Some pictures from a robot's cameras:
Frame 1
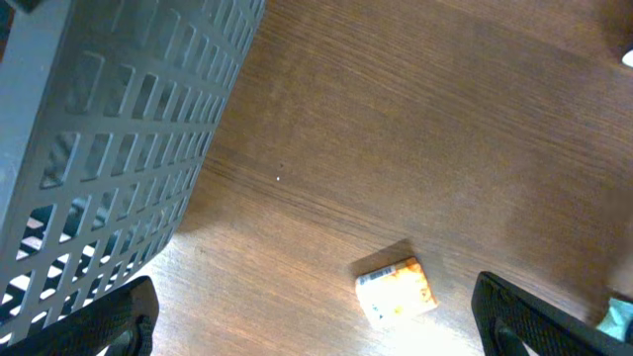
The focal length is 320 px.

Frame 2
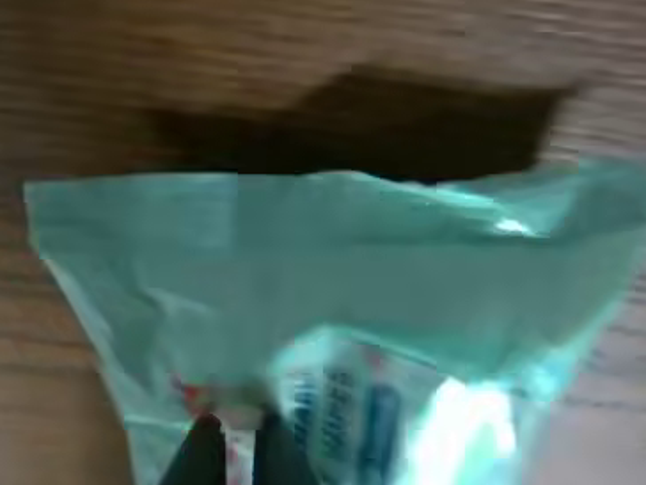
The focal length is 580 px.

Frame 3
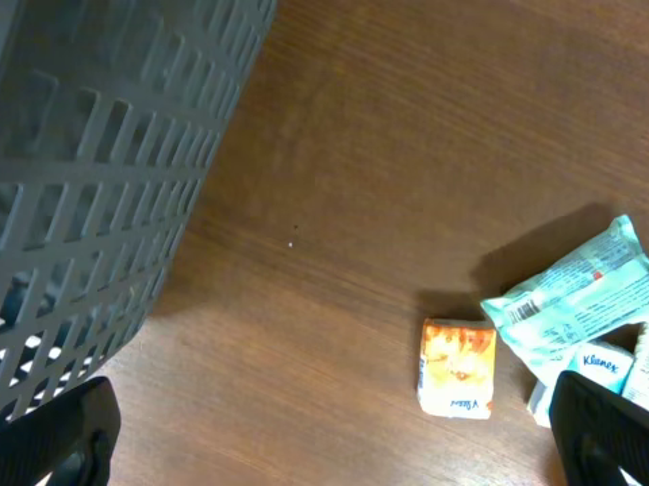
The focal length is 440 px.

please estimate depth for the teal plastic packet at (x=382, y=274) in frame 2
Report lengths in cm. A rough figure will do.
9 cm
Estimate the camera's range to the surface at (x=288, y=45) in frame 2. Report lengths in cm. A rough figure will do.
8 cm
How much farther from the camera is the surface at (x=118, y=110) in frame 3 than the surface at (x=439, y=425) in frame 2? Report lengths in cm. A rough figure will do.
10 cm
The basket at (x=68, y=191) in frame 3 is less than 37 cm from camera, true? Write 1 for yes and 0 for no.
1
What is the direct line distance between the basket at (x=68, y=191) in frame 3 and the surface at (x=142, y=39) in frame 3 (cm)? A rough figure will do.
7 cm
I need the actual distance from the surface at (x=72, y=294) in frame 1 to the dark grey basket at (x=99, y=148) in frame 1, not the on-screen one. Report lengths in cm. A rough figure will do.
11 cm
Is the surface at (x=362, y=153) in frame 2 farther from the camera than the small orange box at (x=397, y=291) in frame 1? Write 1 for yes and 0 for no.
0
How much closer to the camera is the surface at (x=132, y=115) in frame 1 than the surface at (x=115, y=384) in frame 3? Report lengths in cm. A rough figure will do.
23 cm
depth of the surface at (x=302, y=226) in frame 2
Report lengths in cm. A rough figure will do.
9 cm
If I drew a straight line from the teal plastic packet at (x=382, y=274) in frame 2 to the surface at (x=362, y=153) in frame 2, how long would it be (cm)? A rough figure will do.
2 cm
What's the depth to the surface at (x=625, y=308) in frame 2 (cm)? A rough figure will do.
12 cm
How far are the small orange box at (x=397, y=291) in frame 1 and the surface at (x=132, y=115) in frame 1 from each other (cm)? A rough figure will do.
30 cm
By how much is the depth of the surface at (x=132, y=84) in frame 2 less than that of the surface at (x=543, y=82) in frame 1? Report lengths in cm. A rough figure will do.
26 cm
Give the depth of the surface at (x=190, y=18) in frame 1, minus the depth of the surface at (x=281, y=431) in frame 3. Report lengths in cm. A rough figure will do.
-20 cm
